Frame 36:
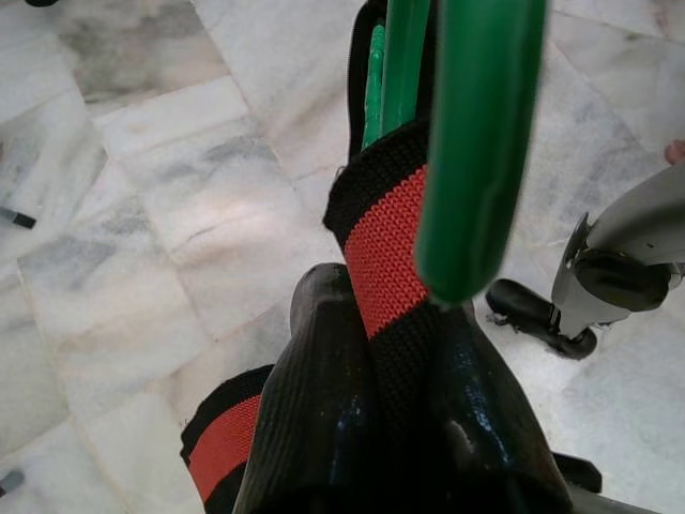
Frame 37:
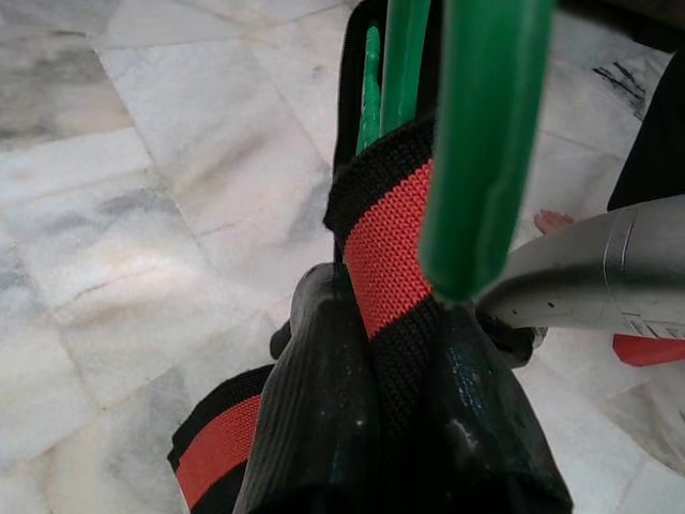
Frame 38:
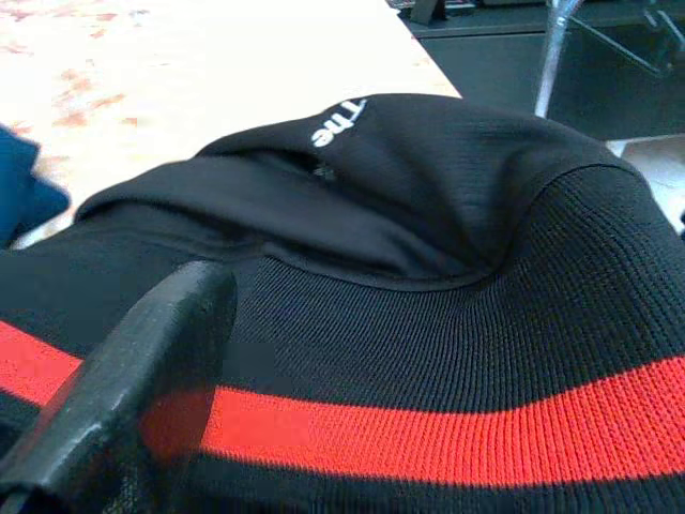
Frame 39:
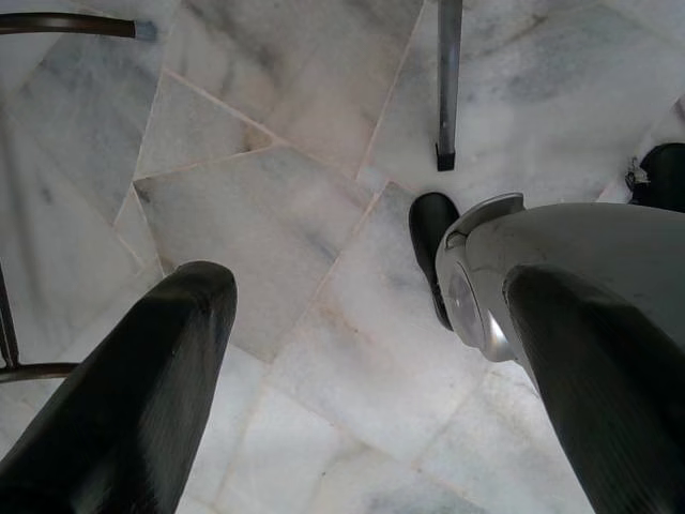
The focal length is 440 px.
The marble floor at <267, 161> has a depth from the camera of 61.4 centimeters.
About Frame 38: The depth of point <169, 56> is 40.3 centimeters.
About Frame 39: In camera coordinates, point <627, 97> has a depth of 54.4 centimeters.
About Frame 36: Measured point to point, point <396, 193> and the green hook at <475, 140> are 1.5 centimeters apart.
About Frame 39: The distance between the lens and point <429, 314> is 62.4 centimeters.
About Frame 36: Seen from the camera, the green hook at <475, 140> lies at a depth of 6.7 centimeters.
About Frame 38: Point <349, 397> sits 9.6 centimeters from the camera.
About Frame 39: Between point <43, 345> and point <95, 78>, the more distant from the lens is point <43, 345>.
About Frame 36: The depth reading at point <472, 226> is 6.8 centimeters.
